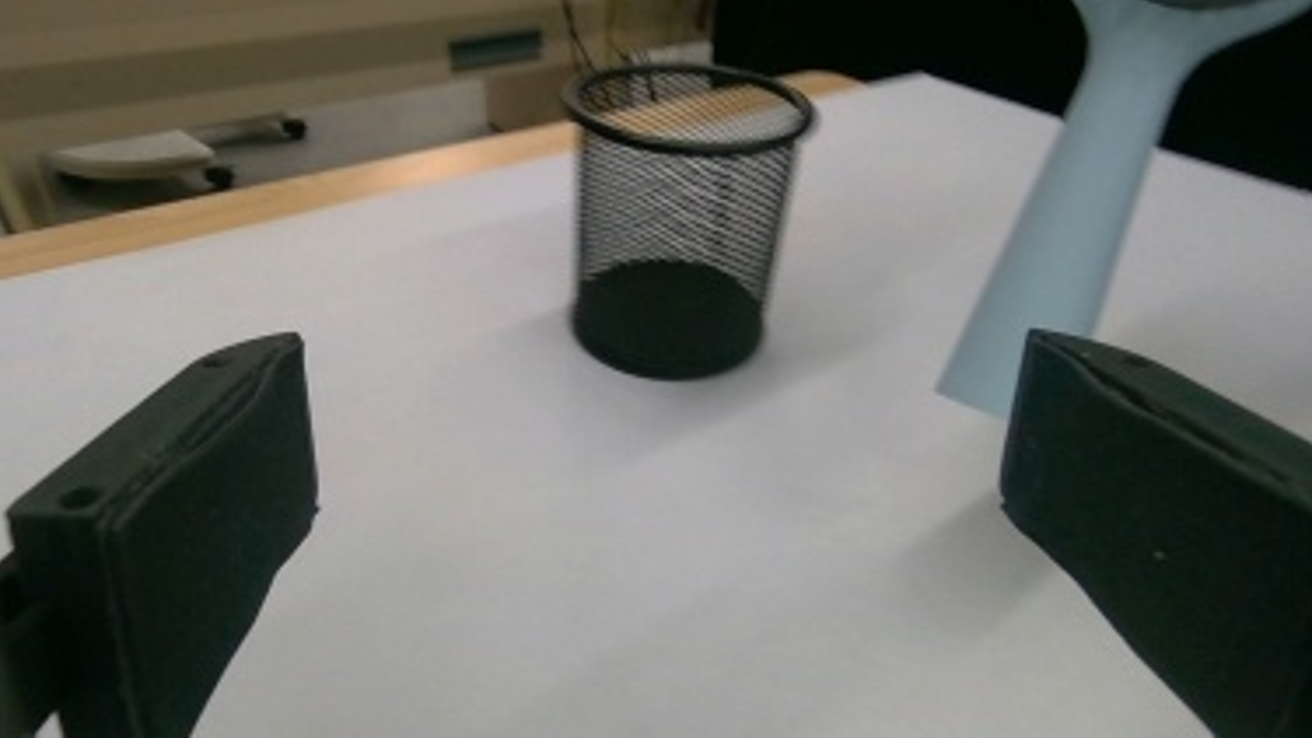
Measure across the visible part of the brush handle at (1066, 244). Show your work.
Physical size: about 10.2 cm
Edges: (992, 411), (1156, 44)
Apparent size = sqrt((1156 - 992)^2 + (411 - 44)^2) = 402 px
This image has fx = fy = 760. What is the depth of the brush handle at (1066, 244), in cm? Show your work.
Depth = focal length * physical size / apparent size = 760 * 10.2 / 402 = 19.3 cm
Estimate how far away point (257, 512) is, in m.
0.079
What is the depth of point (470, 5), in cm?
146.3
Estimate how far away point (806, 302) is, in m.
0.344
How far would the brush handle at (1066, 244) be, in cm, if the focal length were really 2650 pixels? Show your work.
Depth = focal length * physical size / apparent size = 2650 * 10.2 / 402 = 67.2 cm
